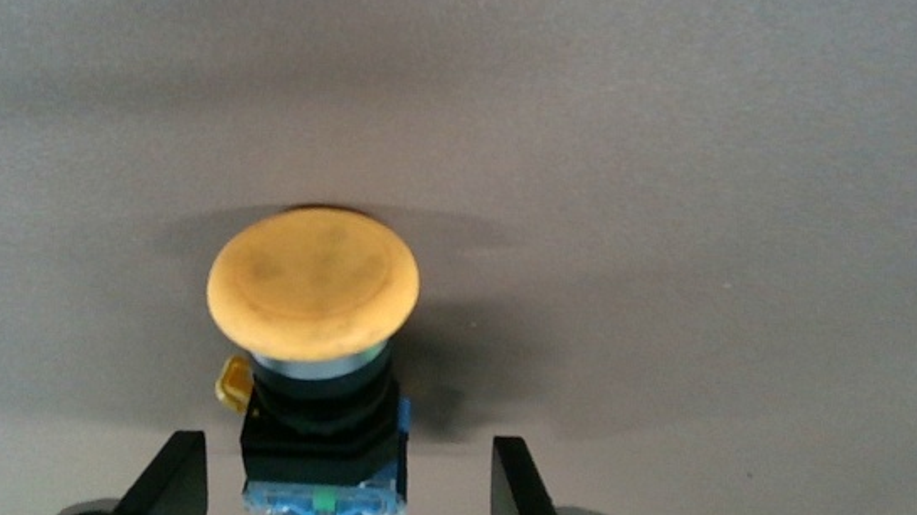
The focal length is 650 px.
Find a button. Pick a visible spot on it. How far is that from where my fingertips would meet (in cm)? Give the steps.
Where the fingertips would meet: pixel (347, 486), depth: about 16.4 cm
Button: pixel (315, 335), depth: about 10.8 cm
Forward = object depth - fingertip depth = 10.8 - 16.4 = -5.6 cm
Right of the fingertips: about -0.2 cm
Down from the fingertips: about -4.6 cm
Straight-line distance = sqrt(forward^2 + right^2 + down^2) = sqrt((-5.6)^2 + (-0.2)^2 + (-4.6)^2) = 7.2 cm
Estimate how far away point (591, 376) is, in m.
0.156
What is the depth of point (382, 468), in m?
0.136
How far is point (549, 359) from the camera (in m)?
0.153
